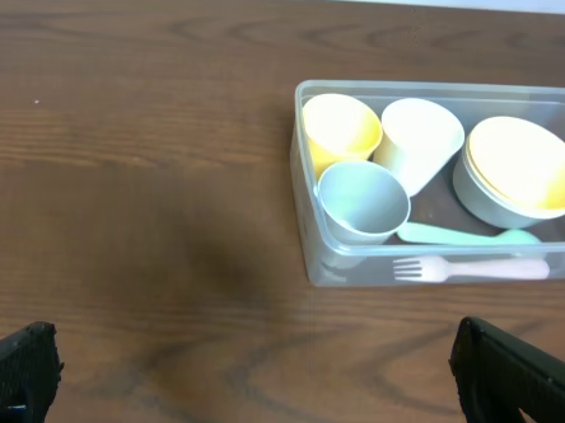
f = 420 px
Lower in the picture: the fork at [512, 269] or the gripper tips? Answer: the gripper tips
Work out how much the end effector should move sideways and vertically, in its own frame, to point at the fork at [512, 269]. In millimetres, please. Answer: 246 millimetres right / 156 millimetres down
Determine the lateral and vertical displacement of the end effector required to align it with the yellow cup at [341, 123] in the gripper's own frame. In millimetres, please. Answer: 90 millimetres right / 40 millimetres down
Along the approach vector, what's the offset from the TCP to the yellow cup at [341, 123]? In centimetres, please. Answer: approx. 33.5 centimetres
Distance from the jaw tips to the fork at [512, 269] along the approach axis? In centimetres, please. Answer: approx. 25.0 centimetres
